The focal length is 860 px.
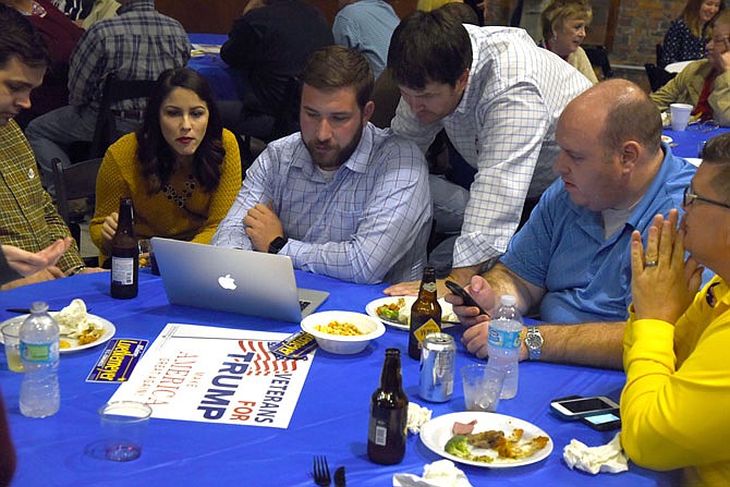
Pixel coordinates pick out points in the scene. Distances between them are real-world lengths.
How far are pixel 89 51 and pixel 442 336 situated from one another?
3744 mm

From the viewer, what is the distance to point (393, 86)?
4012 millimetres

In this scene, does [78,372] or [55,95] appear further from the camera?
[55,95]

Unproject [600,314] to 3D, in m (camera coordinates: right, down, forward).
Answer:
(0.64, 0.19, 2.34)

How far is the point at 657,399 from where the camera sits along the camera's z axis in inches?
64.0

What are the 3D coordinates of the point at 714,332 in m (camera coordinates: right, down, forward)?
(0.65, 0.17, 1.61)

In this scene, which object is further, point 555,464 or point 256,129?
point 256,129

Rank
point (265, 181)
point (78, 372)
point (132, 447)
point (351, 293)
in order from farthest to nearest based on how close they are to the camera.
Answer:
point (265, 181) → point (351, 293) → point (78, 372) → point (132, 447)

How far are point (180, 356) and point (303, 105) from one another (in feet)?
3.53

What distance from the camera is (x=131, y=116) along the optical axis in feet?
16.7

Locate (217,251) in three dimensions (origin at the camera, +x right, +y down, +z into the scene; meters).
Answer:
(-0.38, 0.02, 2.20)

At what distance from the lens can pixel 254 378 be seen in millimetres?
1951

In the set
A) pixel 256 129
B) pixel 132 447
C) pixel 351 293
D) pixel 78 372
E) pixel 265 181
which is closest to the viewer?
pixel 132 447

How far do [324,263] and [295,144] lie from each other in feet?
1.70

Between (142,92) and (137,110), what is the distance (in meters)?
0.15

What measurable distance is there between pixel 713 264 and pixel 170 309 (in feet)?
4.55

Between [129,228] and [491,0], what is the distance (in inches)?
331

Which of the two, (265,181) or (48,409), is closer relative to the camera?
(48,409)

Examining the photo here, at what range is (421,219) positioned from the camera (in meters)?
2.85

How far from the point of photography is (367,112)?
9.47 ft

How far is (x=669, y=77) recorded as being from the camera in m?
6.50

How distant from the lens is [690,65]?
18.4 ft

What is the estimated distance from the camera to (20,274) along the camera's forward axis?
209cm
